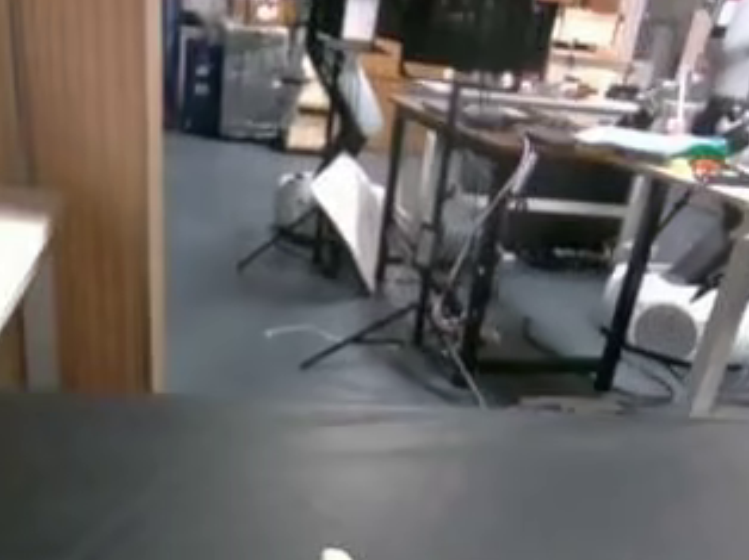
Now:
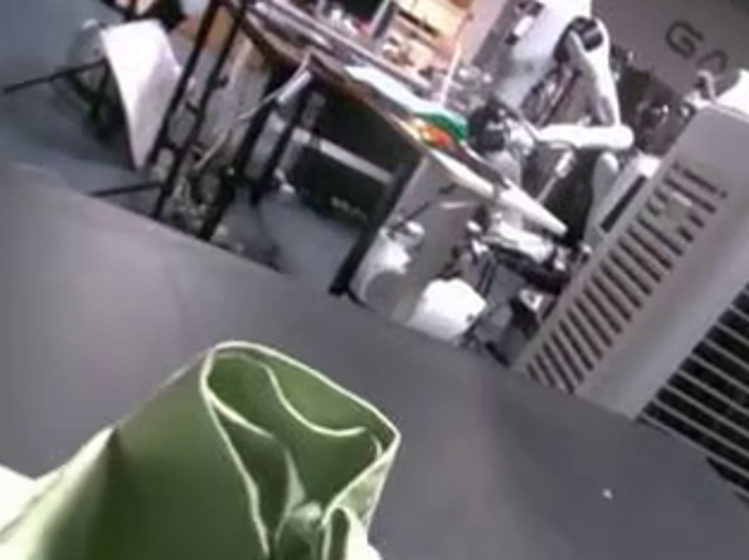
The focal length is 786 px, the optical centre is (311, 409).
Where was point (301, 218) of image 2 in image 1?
[534, 280]
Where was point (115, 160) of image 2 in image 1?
[351, 294]
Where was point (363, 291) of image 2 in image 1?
[633, 333]
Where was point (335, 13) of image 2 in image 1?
[505, 78]
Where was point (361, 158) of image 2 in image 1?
[581, 202]
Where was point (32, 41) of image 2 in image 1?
[240, 212]
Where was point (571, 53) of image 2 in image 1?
out of view
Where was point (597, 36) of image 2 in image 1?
out of view
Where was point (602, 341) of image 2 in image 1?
out of view
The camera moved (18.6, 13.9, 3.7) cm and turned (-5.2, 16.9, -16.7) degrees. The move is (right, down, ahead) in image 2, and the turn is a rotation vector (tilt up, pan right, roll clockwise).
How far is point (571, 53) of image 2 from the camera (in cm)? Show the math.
Match in image 1: out of view, so can't triangulate
Depth ~ 259.9 cm
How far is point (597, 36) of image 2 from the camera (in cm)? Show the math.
Match in image 1: out of view, so can't triangulate
Depth ~ 255.6 cm
